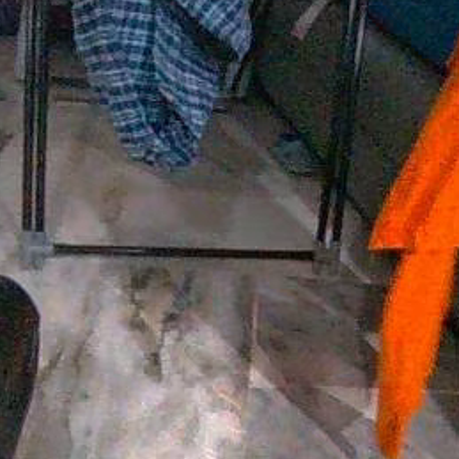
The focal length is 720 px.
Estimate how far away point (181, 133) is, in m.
0.725
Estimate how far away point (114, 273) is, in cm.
124.1
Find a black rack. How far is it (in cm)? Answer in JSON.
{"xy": [41, 245], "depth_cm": 118.5}
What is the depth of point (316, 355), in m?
1.185
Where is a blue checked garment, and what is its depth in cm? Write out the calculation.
Position in the image: (160, 13)
Opposite edges: (75, 13), (248, 16)
Span in pixels = √((248 - 75)² + (16 - 13)²) = 173 px
True span ≈ 17.0 cm
Distance = focal length × true span / span in pixels = 720 × 17.0 / 173 = 70.8 cm
